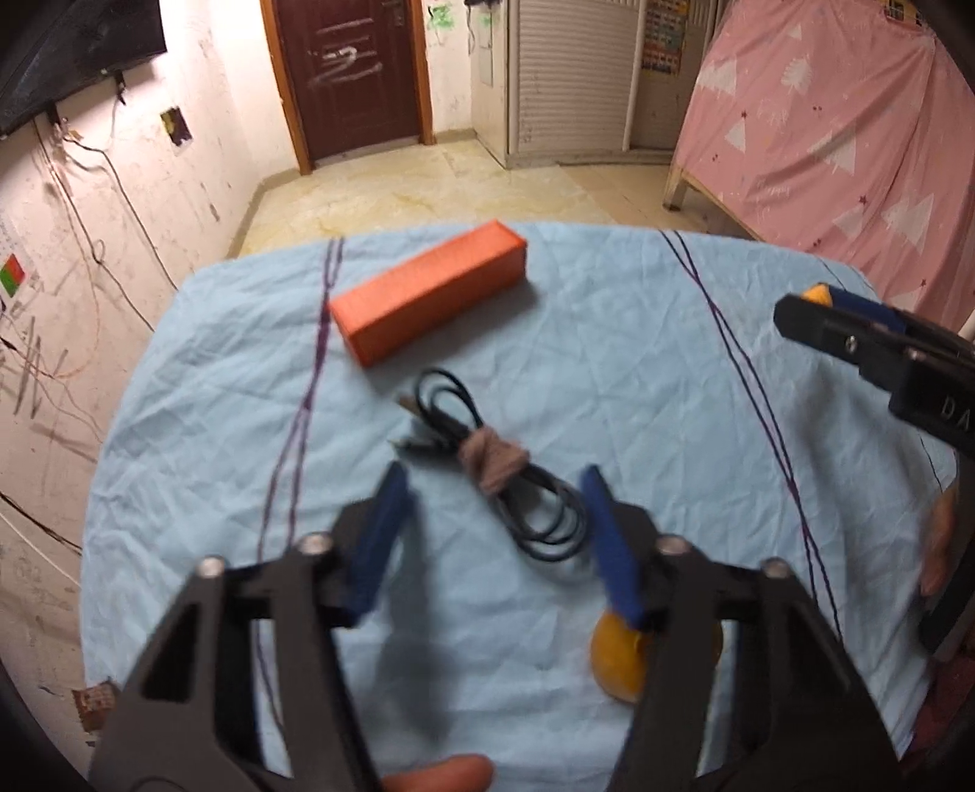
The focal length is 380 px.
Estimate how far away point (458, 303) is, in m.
0.16
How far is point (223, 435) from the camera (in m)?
0.13
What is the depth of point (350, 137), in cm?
190.4
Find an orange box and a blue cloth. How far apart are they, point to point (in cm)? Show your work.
Orange box: at (418, 295), depth: about 14.4 cm
Blue cloth: at (604, 364), depth: about 15.5 cm
Difference in the image plane: about 8.1 cm
Depth difference = 15.5 - 14.4 = 1.1 cm
Total distance = sqrt(difference in the image plane^2 + depth difference^2) = sqrt(8.1^2 + 1.1^2) = 8.2 cm
